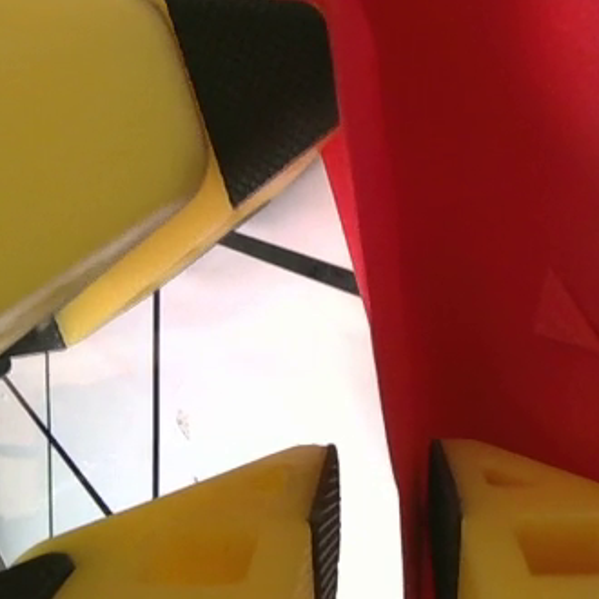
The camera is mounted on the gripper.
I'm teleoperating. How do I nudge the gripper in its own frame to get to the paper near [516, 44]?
right: 1.6cm, up: 5.2cm, forward: 2.0cm
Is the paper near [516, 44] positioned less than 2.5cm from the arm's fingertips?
no
